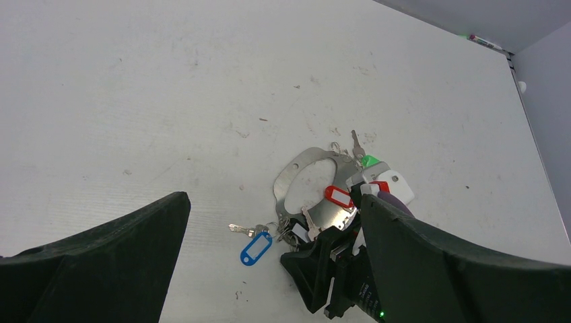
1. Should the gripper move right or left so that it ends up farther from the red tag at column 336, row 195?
left
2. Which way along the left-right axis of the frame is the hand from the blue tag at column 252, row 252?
right
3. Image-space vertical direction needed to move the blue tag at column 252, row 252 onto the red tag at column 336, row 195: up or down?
up
